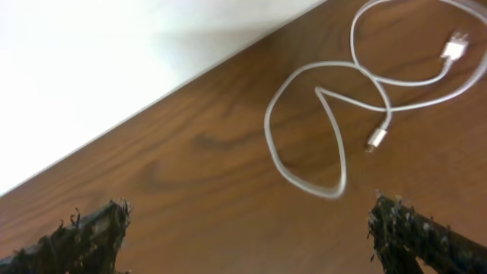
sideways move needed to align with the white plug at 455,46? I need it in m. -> 0.209 right
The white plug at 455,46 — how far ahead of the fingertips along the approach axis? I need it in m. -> 0.185
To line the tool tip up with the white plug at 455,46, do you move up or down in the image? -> up
